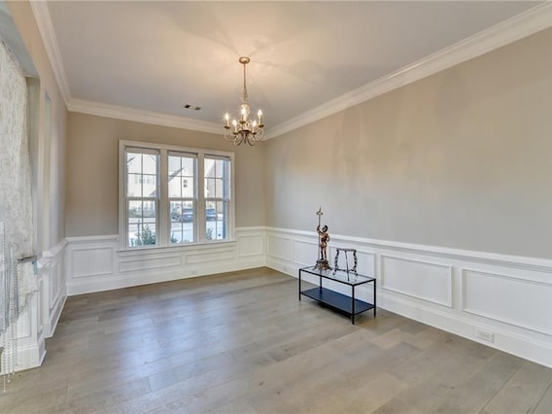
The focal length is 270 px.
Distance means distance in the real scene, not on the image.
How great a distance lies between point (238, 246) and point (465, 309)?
13.1 feet

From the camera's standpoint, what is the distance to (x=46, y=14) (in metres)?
2.30

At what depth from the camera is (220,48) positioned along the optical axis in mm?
2851

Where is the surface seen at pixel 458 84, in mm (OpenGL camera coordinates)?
(1943, 1316, -2987)

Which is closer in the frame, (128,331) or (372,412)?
(372,412)

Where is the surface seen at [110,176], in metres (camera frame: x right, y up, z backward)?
(-2.80, 0.51, -4.47)

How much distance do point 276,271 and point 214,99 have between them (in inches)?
136

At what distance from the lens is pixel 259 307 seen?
12.1ft

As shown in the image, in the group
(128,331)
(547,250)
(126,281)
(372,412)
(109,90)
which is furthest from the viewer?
(126,281)

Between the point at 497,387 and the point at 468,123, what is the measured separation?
7.87 feet

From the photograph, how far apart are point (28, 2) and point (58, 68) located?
4.00ft

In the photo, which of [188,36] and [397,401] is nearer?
[397,401]

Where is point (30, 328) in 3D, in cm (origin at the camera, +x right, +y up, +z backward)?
(-213, -105, -227)

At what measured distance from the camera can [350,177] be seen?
13.7 ft

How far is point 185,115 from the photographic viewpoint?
16.0ft

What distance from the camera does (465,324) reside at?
2.94 meters

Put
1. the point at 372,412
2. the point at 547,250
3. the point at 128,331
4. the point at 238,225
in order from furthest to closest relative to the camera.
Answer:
the point at 238,225 > the point at 128,331 > the point at 547,250 > the point at 372,412

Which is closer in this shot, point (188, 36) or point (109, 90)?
point (188, 36)

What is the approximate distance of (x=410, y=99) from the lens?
134 inches

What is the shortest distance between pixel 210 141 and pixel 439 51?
3957 mm

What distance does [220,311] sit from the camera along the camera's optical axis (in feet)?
11.6

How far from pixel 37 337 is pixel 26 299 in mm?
385

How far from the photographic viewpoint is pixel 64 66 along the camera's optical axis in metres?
3.14
